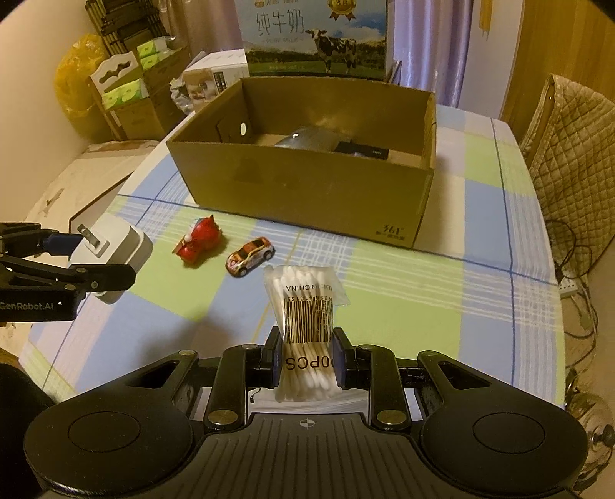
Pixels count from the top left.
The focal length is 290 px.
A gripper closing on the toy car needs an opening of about 32 mm.
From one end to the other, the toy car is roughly 66 mm.
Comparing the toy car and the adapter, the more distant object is the toy car.
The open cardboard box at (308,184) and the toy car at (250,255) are 112 mm apart.
